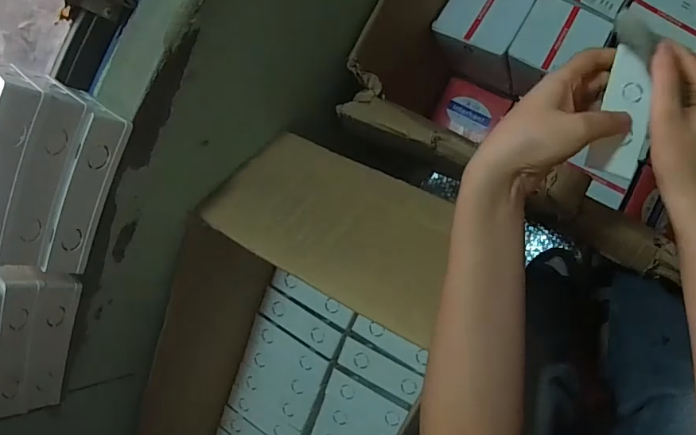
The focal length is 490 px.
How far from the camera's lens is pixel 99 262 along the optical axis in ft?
1.29

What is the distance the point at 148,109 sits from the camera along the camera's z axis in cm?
37.2

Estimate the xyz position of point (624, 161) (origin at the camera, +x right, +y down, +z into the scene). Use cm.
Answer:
(21.3, -4.8, 33.7)

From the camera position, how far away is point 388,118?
21.74 inches

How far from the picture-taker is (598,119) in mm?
306

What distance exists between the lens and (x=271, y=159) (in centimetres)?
52.2

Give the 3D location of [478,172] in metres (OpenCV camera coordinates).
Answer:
(0.087, -0.031, 0.322)

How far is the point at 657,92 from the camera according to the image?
279 millimetres

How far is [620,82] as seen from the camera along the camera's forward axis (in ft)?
1.06

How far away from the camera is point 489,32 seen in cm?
64.8

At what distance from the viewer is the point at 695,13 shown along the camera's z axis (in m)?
0.53

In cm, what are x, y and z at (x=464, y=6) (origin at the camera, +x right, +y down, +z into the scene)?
(15.9, -31.4, 66.2)
